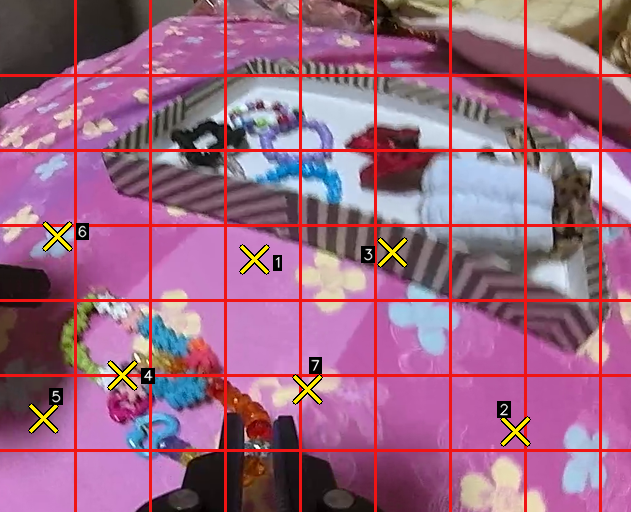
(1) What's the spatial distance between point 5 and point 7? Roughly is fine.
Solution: 13 centimetres
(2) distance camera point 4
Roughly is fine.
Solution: 15 centimetres
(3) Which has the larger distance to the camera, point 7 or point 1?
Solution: point 1
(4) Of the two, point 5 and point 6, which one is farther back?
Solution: point 6
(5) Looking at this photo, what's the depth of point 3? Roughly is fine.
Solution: 19 centimetres
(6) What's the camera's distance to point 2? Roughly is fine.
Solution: 15 centimetres
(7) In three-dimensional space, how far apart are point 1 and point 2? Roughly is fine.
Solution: 16 centimetres
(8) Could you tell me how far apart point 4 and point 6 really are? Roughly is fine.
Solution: 14 centimetres
